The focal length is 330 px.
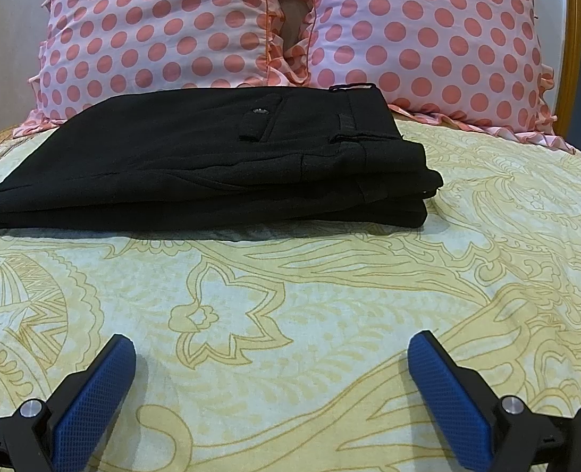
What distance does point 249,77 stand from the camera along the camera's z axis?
41.0 cm

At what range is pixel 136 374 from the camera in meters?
0.101

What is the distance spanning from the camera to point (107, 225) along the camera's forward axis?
16.8 cm

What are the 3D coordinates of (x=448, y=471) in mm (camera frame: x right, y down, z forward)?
(50, 72, 73)

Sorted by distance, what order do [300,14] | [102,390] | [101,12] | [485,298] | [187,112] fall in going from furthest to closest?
[300,14] → [101,12] → [187,112] → [485,298] → [102,390]

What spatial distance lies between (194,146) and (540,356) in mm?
231

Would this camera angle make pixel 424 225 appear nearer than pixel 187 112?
Yes

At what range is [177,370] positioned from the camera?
10.4cm

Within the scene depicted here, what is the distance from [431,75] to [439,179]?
288 mm

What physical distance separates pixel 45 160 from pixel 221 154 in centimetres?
16.8

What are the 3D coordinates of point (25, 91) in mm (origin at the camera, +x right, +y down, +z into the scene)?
(-596, -338, 510)

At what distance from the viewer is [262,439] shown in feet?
0.280

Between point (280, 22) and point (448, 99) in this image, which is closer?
point (448, 99)

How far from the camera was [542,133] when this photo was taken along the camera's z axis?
38.1 centimetres

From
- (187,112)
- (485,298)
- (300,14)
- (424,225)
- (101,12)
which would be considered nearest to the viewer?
(485,298)

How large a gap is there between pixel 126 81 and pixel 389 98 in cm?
37.3

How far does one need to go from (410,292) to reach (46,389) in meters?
0.157

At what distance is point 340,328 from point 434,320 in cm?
4.1

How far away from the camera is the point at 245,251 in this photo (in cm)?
16.1

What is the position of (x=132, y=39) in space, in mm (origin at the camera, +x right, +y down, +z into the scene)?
(-224, -289, 374)

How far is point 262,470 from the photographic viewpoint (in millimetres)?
77

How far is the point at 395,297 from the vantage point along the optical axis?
0.447 feet

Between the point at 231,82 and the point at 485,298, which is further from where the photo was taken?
the point at 231,82
